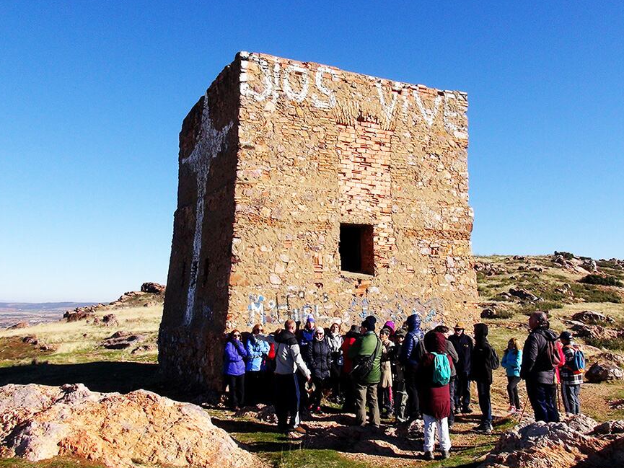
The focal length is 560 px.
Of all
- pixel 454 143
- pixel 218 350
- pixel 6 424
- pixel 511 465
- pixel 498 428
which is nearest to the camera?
pixel 511 465

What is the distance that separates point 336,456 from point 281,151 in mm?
6023

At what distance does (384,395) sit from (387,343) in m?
1.37

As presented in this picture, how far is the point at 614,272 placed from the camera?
44250 mm

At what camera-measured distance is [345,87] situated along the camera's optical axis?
1174 cm

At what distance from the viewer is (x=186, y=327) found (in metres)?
12.4

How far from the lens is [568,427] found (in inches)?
210

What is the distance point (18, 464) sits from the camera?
5.60m

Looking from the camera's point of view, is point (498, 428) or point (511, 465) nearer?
point (511, 465)

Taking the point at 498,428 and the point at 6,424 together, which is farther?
the point at 498,428

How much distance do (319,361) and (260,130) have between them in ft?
15.1

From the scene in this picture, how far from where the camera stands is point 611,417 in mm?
9311

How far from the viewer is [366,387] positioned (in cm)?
839

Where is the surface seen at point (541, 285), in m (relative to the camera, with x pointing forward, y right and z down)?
(34.19, 14.23, 3.22)

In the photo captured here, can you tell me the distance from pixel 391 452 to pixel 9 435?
448 centimetres

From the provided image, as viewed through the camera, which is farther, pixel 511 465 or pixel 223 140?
pixel 223 140

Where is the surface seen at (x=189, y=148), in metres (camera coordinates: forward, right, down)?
(14.16, -3.06, -2.15)

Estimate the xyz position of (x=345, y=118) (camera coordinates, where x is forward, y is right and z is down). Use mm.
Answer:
(11640, 711, -2403)

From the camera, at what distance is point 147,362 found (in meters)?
17.1

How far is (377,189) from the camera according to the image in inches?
459

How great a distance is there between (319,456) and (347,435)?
3.37 ft

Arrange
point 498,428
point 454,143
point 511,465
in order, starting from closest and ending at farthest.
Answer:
point 511,465 < point 498,428 < point 454,143

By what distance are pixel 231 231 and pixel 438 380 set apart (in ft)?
16.9
